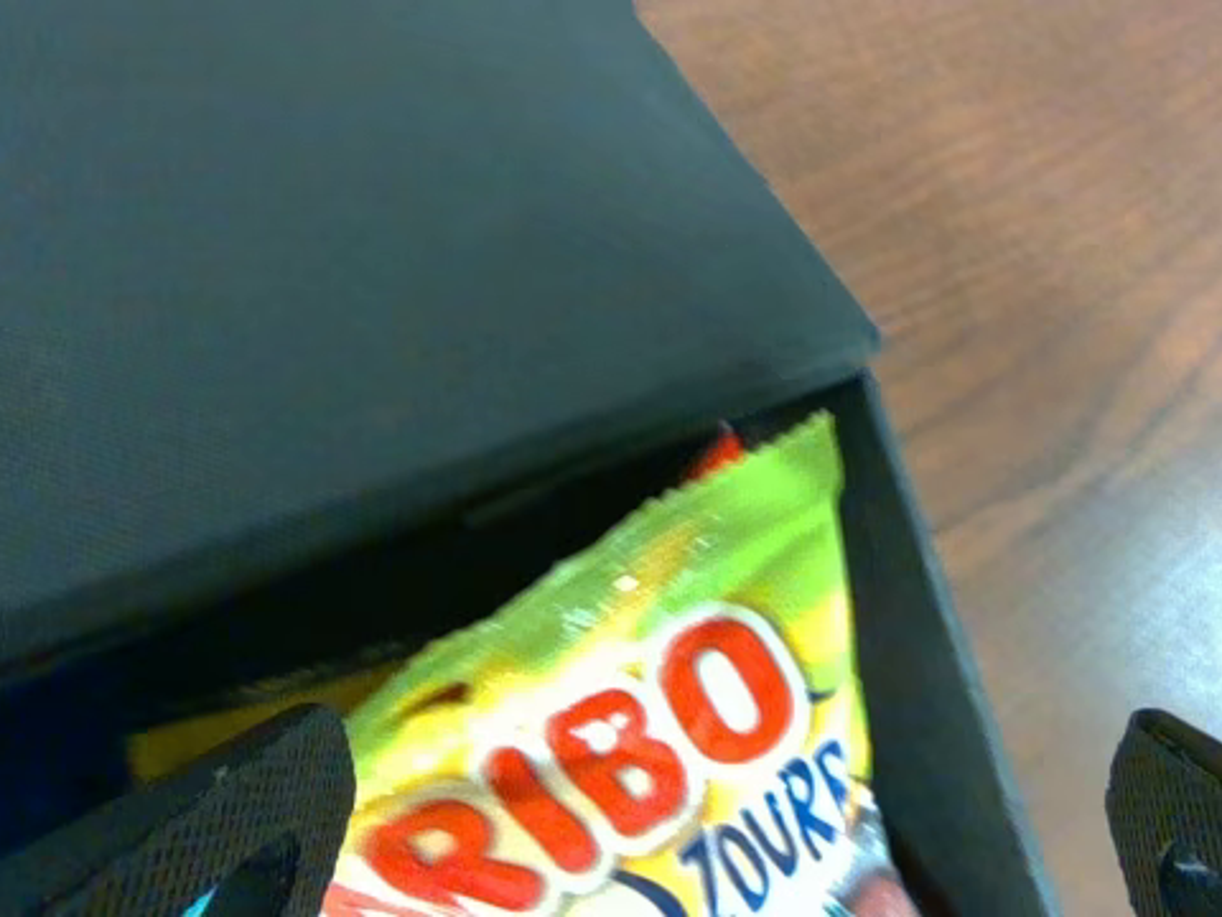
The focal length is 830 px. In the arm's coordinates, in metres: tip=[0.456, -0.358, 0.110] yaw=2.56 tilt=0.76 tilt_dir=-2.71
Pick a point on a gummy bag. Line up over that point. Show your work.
Gummy bag: at (612, 750)
Spot straight below the gripper: (629, 719)
Gap right in the picture ≈ -0.002 m
Gap up in the picture ≈ -0.004 m
Picture right, in the arm's axes = (cos(yaw), sin(yaw)) = (cos(2.56), sin(2.56)) = (-0.836, 0.549)
Picture up, in the arm's axes = (-sin(yaw), cos(yaw)) = (-0.549, -0.836)
Move = gap right × picture right + gap up × picture up = -0.002 × (-0.836, 0.549) + (-0.004) × (-0.549, -0.836) = (0.004, 0.002) m
Target = tip + move = (0.456, -0.358) + (0.004, 0.002) = (0.460, -0.356) m
Distance to move = √(0.004² + 0.002²) = 0.004 m
Lined up before the move (within 0.02 m)? 0.004 < 0.02, so yes
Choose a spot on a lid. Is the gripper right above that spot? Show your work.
Lid: at (352, 250)
Spot straight below the gripper: (629, 719)
Gap right in the picture ≈ -0.042 m
Gap up in the picture ≈ 0.071 m
Picture right, in the arm's axes = (cos(yaw), sin(yaw)) = (cos(2.56), sin(2.56)) = (-0.836, 0.549)
Picture up, in the arm's axes = (-sin(yaw), cos(yaw)) = (-0.549, -0.836)
Move = gap right × picture right + gap up × picture up = -0.042 × (-0.836, 0.549) + 0.071 × (-0.549, -0.836) = (-0.004, -0.082) m
Target = tip + move = (0.456, -0.358) + (-0.004, -0.082) = (0.452, -0.440) m
Distance to move = √((-0.004)² + (-0.082)²) = 0.082 m
Lined up (within 0.02 m)? 0.082 ≥ 0.02, so no
